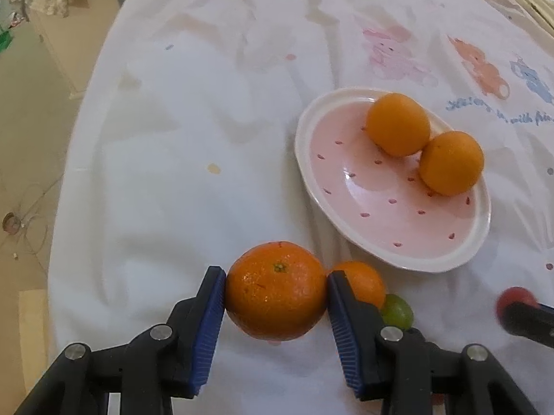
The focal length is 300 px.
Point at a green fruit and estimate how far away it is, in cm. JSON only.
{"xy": [398, 313], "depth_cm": 18.2}
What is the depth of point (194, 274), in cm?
18.3
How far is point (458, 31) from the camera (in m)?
0.397
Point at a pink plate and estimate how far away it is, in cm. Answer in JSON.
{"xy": [373, 195], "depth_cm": 24.8}
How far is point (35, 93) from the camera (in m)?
0.979
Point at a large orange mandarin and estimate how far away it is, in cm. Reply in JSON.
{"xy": [277, 285], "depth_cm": 10.4}
